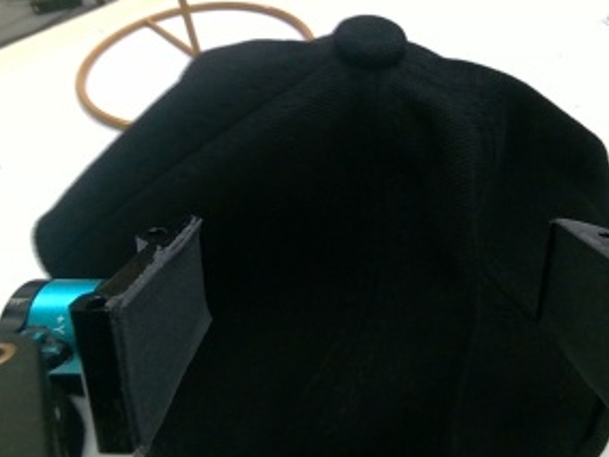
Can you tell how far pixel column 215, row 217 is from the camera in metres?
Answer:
0.101 m
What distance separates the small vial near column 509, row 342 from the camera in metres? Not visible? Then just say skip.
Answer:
skip
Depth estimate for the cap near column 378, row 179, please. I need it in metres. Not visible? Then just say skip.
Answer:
0.104 m
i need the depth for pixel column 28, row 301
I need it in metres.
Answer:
0.081 m
